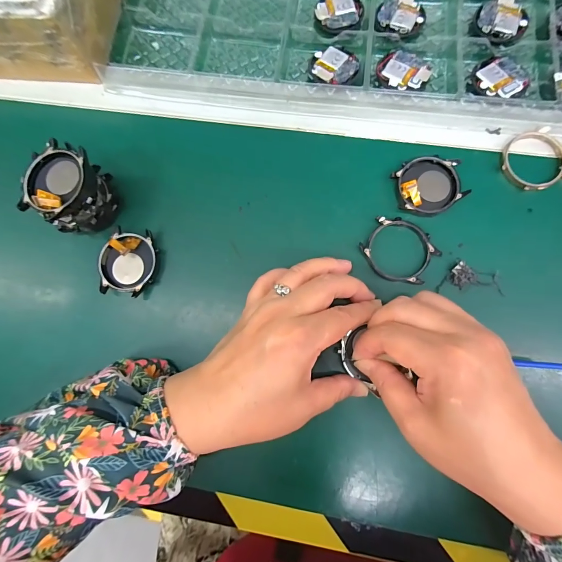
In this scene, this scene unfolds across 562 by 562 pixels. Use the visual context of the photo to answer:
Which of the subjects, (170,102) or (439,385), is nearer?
(439,385)

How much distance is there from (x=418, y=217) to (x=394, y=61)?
0.134 m

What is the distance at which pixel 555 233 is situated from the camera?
235 mm

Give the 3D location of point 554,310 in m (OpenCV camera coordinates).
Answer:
(0.198, 0.021, 0.223)

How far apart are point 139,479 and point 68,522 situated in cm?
5.0

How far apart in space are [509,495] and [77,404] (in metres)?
0.233

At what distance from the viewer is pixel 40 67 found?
264 millimetres

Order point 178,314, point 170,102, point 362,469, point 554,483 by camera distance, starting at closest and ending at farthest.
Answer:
point 554,483 < point 178,314 < point 170,102 < point 362,469

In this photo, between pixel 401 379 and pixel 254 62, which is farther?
pixel 254 62

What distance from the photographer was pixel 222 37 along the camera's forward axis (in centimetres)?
27.5

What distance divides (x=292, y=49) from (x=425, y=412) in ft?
0.983

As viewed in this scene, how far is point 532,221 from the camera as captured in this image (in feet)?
0.775

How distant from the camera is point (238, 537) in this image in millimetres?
315

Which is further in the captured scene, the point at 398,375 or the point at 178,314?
the point at 178,314

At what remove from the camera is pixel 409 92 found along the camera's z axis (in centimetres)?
25.5

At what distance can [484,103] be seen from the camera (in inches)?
9.79

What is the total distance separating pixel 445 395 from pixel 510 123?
0.749 ft

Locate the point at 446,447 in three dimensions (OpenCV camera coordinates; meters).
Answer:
(0.083, 0.083, 0.154)

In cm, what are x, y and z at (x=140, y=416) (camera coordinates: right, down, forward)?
(-7.8, 7.6, 17.2)

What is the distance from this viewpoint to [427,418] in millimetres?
162

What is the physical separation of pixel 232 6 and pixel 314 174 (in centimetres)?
18.3

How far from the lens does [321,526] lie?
0.216 m

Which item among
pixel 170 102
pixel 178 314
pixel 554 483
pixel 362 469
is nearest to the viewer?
pixel 554 483
